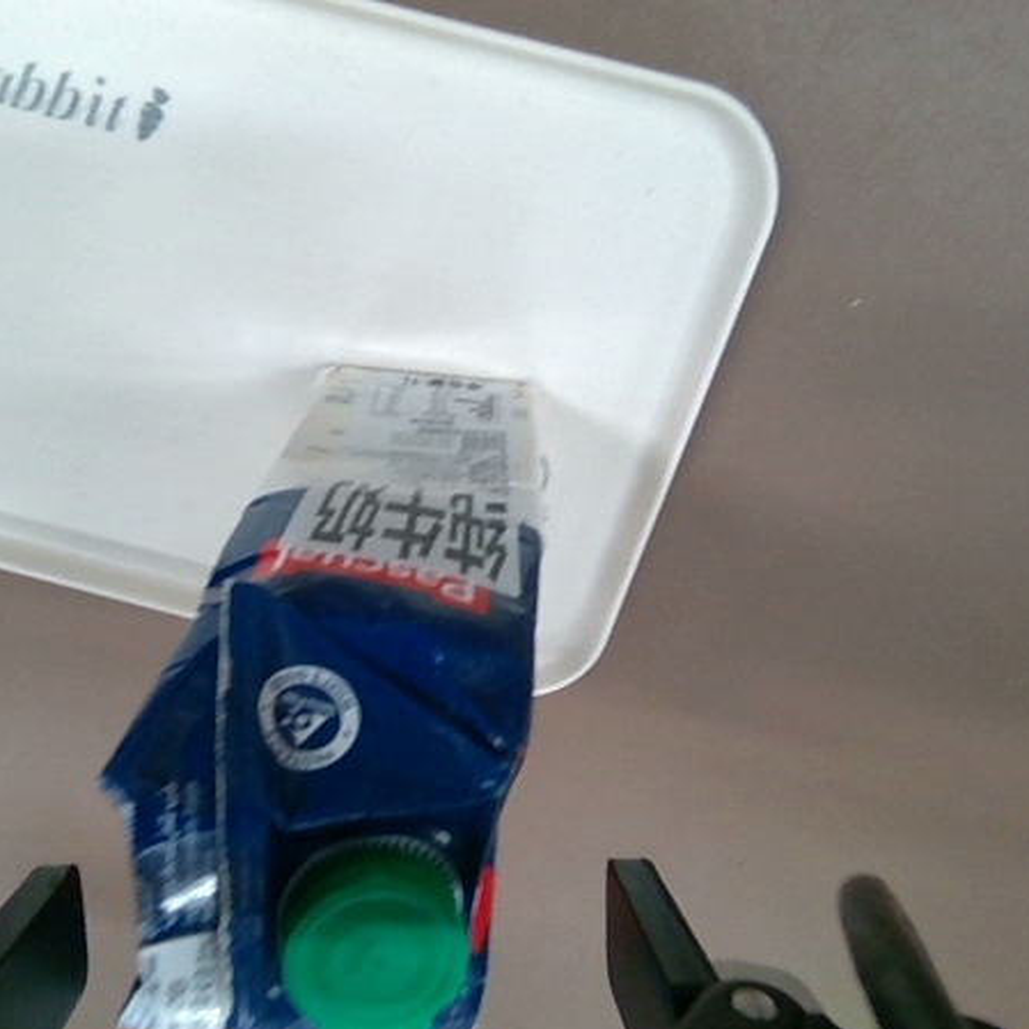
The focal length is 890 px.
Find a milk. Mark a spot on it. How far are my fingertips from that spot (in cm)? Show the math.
Where the fingertips would meet: pixel (346, 876), depth ≈ 16.4 cm
Milk: pixel (365, 757), depth ≈ 14.6 cm
Forward = object depth - fingertip depth = 14.6 - 16.4 = -1.8 cm
Right of the fingertips ≈ 0.4 cm
Down from the fingertips ≈ -2.6 cm
Total distance = sqrt(forward^2 + right^2 + down^2) = sqrt((-1.8)^2 + 0.4^2 + (-2.6)^2) = 3.2 cm
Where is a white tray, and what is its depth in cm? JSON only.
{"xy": [79, 299], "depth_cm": 30.0}
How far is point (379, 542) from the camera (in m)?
0.184
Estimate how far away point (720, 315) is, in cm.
27.9
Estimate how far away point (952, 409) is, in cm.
29.1
